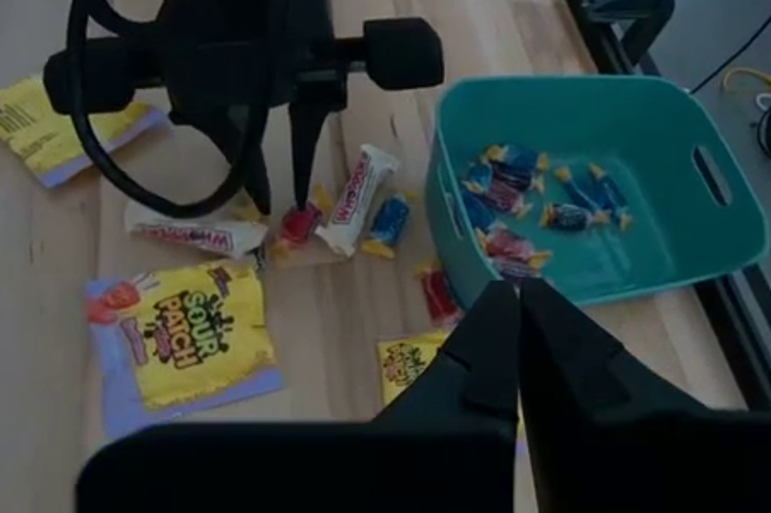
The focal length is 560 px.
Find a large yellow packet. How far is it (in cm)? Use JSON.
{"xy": [176, 318], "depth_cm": 28.4}
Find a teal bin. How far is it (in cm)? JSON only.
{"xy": [621, 122], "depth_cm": 41.7}
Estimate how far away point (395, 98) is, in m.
0.420
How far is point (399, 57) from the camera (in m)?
0.273
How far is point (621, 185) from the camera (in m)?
0.433
